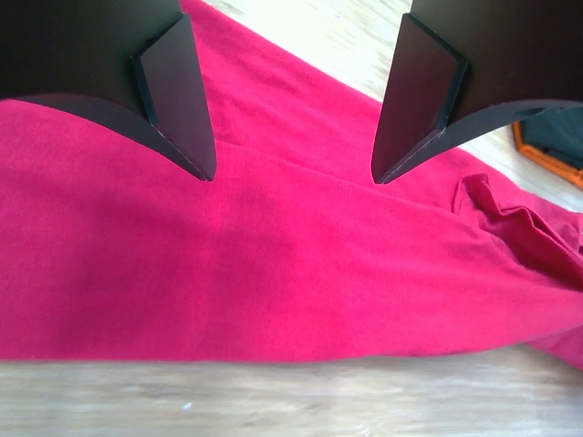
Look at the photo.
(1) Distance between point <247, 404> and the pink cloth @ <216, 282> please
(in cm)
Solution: ~5.9cm
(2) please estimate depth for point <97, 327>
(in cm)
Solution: ~14.0cm
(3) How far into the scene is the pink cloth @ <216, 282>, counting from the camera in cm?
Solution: ~17.0cm
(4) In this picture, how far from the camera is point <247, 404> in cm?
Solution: ~16.7cm
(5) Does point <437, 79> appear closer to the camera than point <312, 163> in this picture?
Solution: yes
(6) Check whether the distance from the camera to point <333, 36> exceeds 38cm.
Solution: no
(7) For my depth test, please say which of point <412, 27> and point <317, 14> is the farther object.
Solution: point <317, 14>
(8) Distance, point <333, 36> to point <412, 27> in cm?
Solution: ~20.5cm
